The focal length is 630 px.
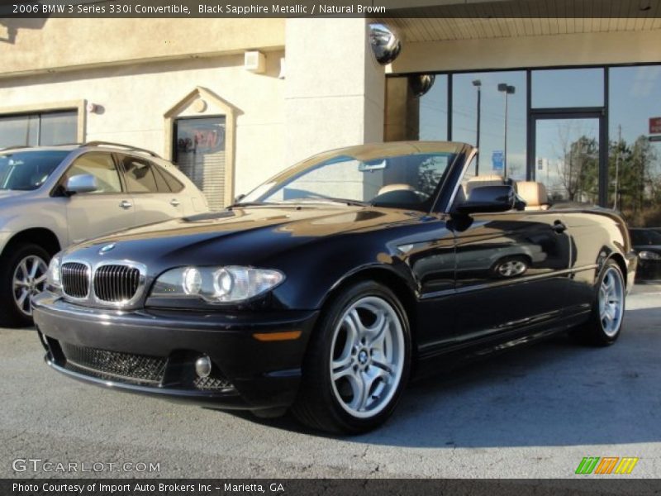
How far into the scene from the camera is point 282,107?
11.2 metres

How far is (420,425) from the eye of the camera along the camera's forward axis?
129 inches

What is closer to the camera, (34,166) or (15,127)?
(34,166)

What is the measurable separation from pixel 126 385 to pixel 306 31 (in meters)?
7.74

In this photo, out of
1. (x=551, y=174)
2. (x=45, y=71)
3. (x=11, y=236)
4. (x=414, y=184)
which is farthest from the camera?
(x=45, y=71)

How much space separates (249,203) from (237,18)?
26.0 feet

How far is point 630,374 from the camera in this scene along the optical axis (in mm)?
4395

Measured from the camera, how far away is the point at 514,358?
4.84 m

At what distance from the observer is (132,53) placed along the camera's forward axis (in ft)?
39.5

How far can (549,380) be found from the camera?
4.21 meters

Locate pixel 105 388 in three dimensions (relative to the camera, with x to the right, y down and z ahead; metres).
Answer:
(-1.06, 0.66, 2.96)

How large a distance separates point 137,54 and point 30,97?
10.3 ft

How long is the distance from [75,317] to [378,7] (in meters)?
7.62

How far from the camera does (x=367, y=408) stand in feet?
10.3

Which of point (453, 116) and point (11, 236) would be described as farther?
point (453, 116)

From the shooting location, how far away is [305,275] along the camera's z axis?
2816mm

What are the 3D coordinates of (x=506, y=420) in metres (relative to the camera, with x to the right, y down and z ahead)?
(0.95, 0.93, 3.40)

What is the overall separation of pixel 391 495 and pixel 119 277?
5.18 ft

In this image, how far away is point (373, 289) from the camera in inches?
121

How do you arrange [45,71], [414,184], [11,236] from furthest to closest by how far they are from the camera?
[45,71], [11,236], [414,184]

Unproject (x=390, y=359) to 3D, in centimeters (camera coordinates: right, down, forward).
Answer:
(31, 58, 327)

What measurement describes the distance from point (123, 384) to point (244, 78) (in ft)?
31.1

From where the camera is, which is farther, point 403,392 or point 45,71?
point 45,71
